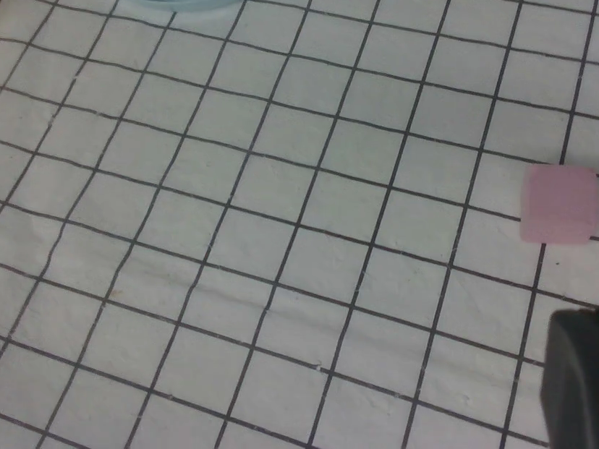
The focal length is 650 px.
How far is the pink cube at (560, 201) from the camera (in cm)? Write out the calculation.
Physical size ≈ 4.6 cm
Edges: (558, 244), (562, 165)
Apparent size = √((562 − 558)² + (244 − 165)²) = 79 px
Depth = focal length × physical size / apparent size = 650 × 4.6 / 79 = 37.8 cm
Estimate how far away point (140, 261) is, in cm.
41.1
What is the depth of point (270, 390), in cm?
36.9
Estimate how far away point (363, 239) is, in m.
0.399
